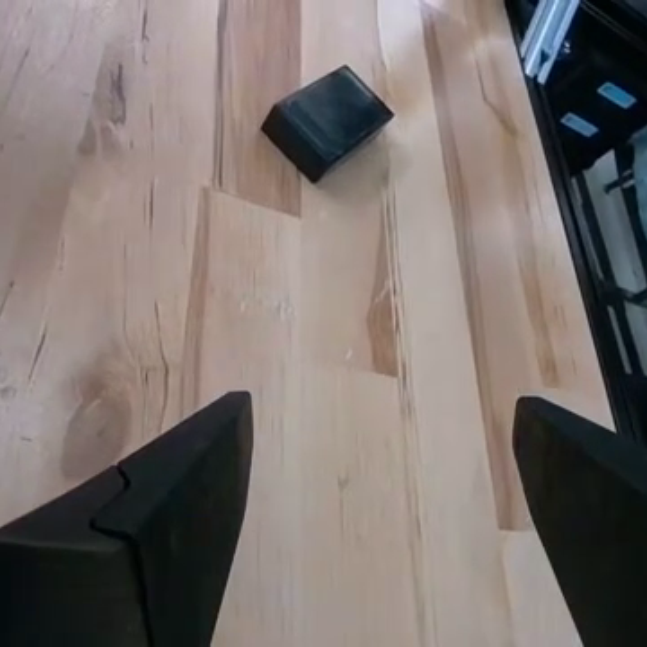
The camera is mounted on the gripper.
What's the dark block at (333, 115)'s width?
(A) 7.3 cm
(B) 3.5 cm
B
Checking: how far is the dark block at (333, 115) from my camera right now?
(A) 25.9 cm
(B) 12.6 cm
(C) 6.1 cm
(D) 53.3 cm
A
